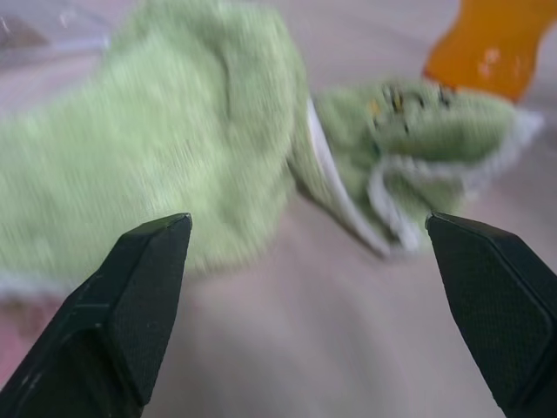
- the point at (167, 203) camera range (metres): 0.15
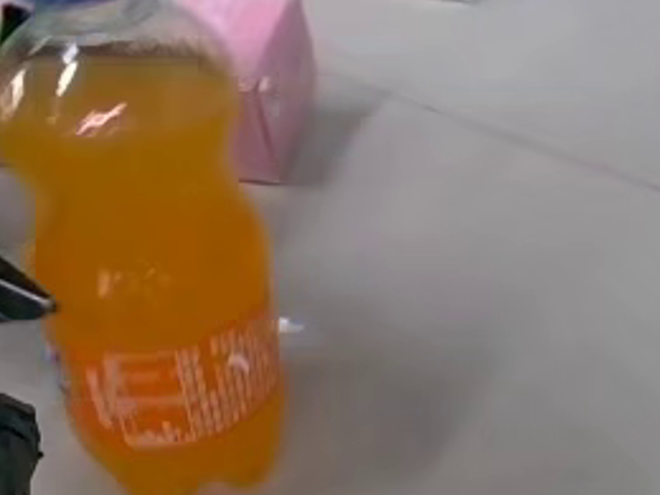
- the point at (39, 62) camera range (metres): 0.21
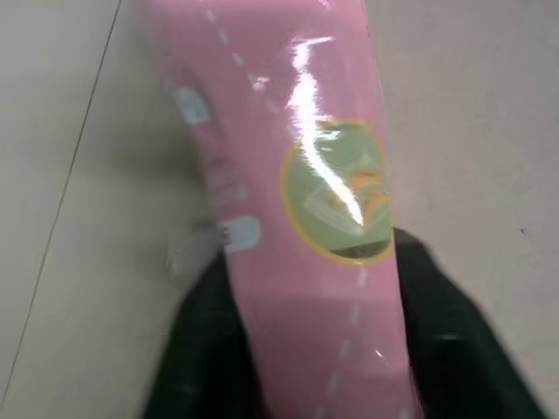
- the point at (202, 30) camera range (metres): 0.06
